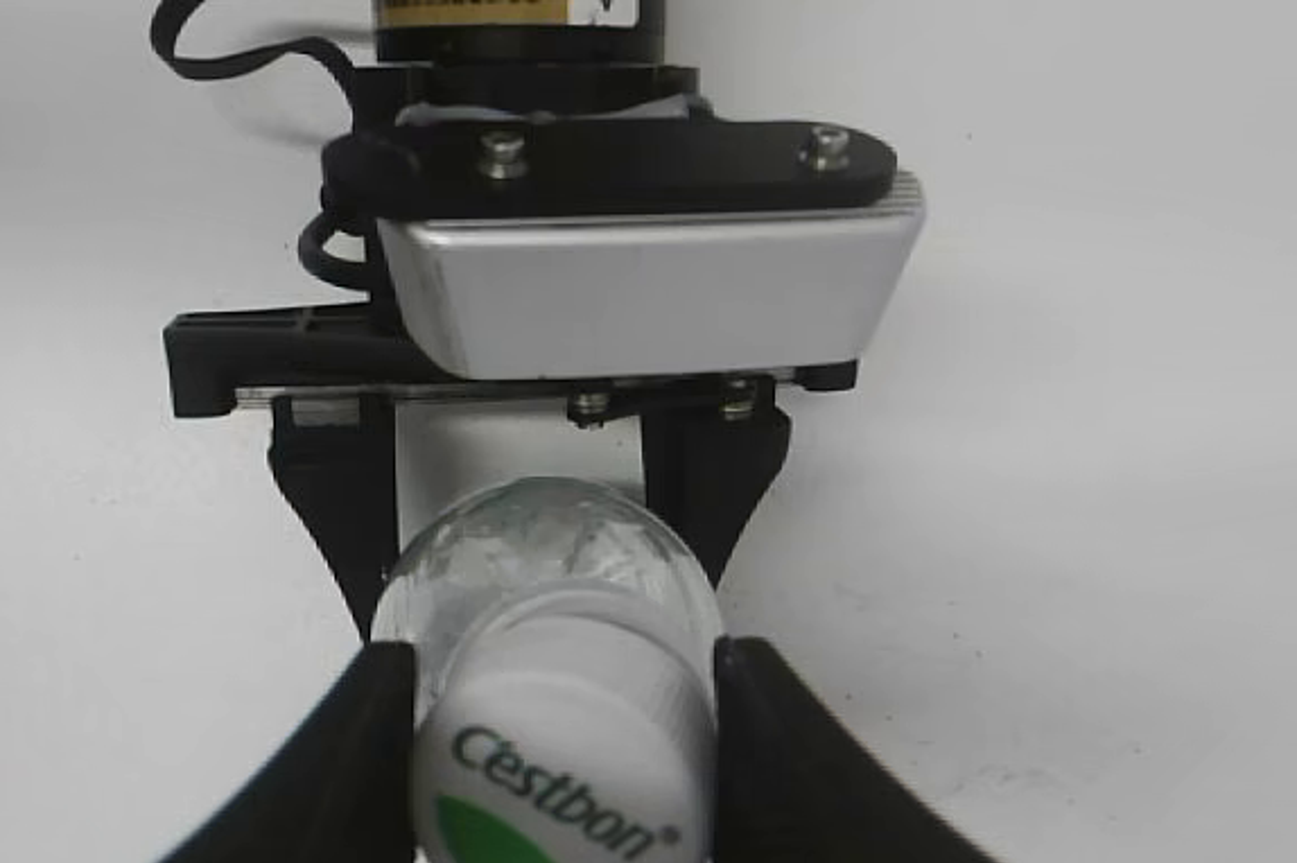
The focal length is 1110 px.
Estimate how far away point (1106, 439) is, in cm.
29.2
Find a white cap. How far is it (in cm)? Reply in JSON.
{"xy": [566, 739], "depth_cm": 10.0}
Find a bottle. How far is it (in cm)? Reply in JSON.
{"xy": [556, 611], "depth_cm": 11.4}
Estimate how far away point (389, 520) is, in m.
0.232
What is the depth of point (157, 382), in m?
0.283
